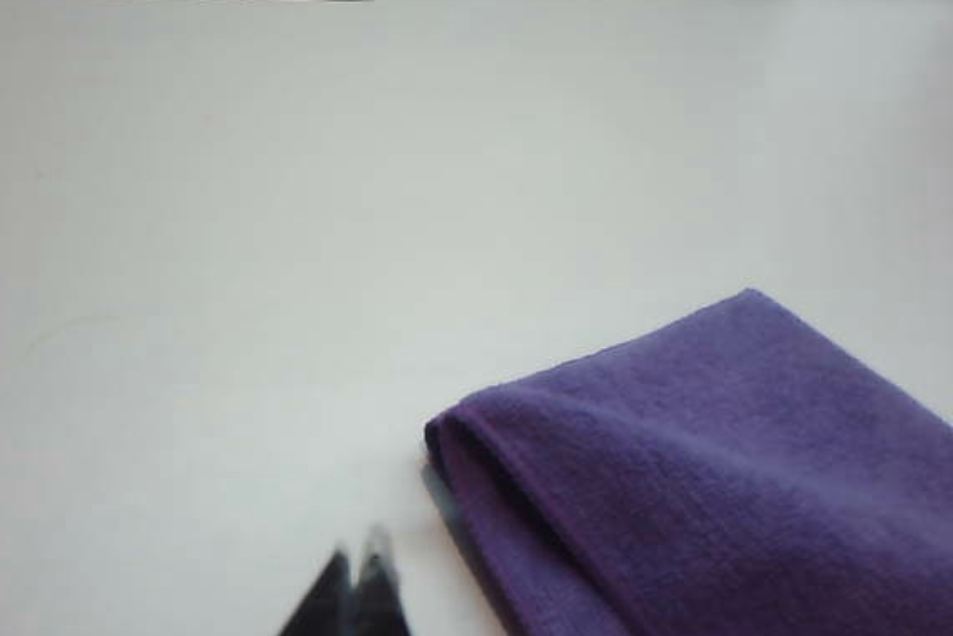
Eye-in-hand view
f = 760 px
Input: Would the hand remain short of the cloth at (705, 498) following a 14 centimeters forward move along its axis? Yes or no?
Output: No.
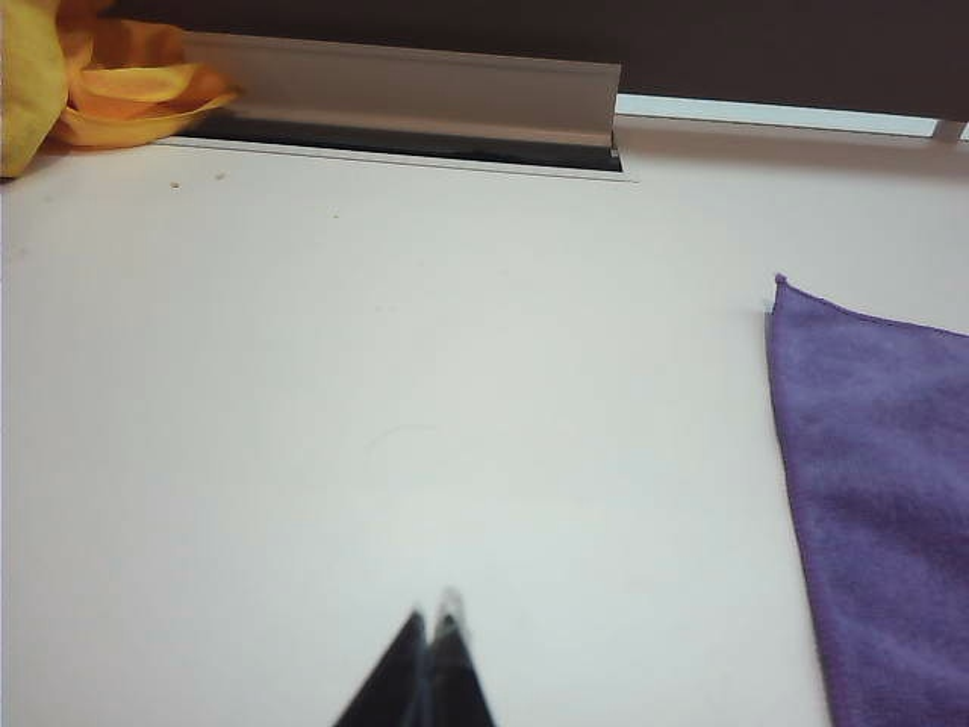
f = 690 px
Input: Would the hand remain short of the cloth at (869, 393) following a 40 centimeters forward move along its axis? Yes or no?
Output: No.
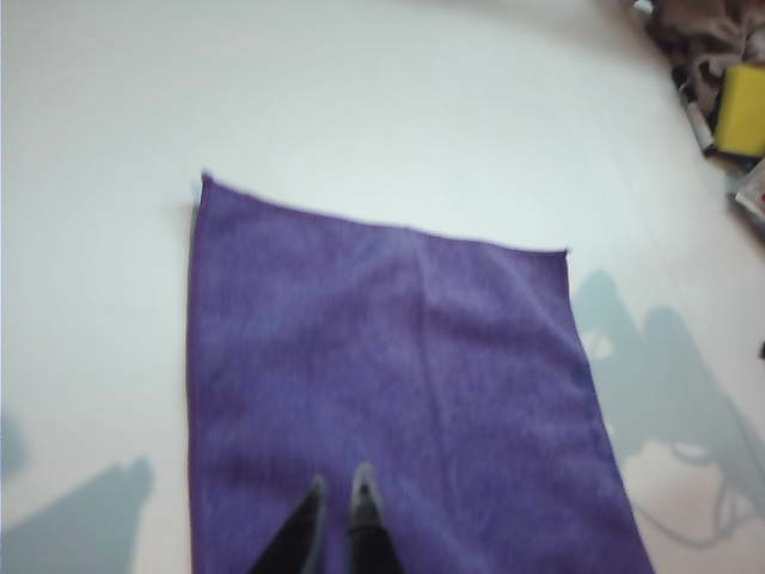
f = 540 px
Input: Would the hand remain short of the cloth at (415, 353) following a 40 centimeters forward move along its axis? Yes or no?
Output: No.
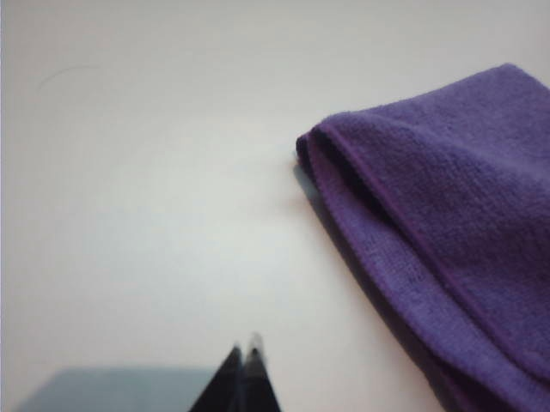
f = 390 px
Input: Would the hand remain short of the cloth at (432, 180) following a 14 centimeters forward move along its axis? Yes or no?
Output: No.
